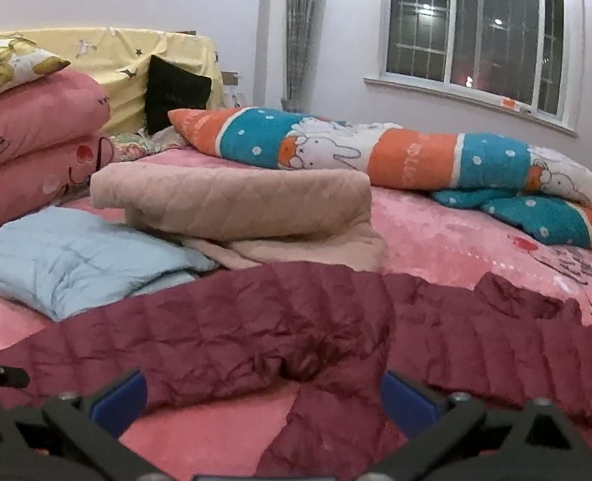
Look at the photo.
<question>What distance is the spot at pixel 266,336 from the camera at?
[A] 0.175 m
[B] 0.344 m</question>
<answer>[B]</answer>
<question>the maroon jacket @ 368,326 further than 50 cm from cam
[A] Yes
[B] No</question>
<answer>[B]</answer>
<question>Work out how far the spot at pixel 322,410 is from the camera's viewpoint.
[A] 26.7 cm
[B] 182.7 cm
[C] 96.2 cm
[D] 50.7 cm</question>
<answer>[A]</answer>
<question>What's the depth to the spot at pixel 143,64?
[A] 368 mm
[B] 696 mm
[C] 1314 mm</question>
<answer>[C]</answer>
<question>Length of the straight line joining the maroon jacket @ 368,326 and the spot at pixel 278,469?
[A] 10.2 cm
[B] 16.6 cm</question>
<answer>[B]</answer>
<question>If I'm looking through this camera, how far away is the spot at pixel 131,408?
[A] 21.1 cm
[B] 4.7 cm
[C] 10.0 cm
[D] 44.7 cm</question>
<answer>[C]</answer>
